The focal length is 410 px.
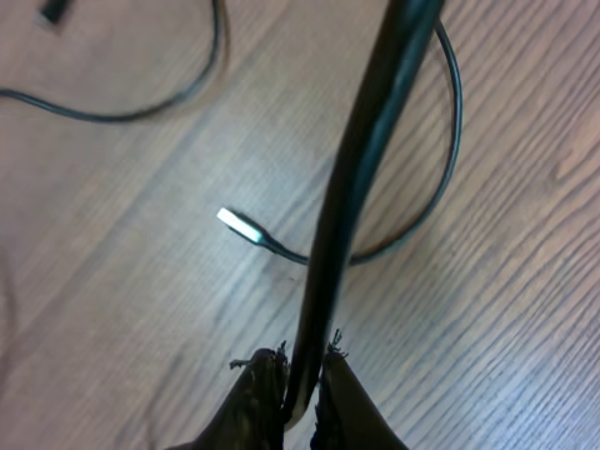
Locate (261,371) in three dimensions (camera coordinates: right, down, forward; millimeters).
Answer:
(-7, 28, 79)

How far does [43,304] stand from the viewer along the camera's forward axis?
273mm

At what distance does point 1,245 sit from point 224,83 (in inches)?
7.28

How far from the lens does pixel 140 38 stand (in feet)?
0.879

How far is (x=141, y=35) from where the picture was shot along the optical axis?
10.54 inches

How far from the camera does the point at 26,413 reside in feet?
0.900

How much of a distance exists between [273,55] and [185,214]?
0.389ft

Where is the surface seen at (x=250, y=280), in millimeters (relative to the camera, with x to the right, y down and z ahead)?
(-32, 36, 266)

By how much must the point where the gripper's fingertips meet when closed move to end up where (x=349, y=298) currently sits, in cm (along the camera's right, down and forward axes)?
(3.1, 1.3, 16.9)

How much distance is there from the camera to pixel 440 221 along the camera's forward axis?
0.260 meters

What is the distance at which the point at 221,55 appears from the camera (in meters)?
0.266

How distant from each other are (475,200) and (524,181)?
0.034m

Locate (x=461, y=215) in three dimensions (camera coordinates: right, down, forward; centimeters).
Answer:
(10.5, -0.6, 26.0)

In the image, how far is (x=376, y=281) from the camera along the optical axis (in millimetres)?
262

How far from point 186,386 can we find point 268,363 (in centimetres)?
21.3

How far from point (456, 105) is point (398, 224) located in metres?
0.085

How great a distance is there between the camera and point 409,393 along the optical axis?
263mm

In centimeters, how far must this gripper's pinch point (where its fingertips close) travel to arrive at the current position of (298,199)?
17.7

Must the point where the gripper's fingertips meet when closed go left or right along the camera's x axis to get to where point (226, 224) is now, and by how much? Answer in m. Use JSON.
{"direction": "left", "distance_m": 0.049}

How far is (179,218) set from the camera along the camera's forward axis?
10.54 inches

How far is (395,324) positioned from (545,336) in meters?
0.098

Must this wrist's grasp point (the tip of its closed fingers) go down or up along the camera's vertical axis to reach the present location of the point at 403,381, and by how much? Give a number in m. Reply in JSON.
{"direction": "down", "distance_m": 0.068}
